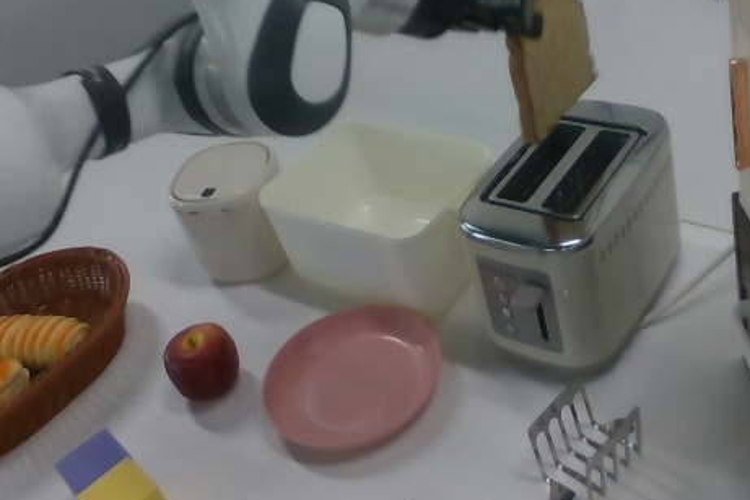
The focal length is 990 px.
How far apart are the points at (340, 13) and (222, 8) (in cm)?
8.3
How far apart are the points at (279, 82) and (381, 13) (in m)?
0.123
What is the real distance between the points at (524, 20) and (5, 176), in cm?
45.5
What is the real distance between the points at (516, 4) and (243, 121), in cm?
25.7
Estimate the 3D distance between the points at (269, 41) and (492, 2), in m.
0.227
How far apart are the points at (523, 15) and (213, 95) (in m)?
0.273
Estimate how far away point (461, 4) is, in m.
0.805
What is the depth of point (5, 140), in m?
0.541
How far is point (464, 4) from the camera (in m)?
0.808
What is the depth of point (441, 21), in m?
0.803
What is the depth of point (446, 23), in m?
0.807
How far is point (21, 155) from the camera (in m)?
0.546
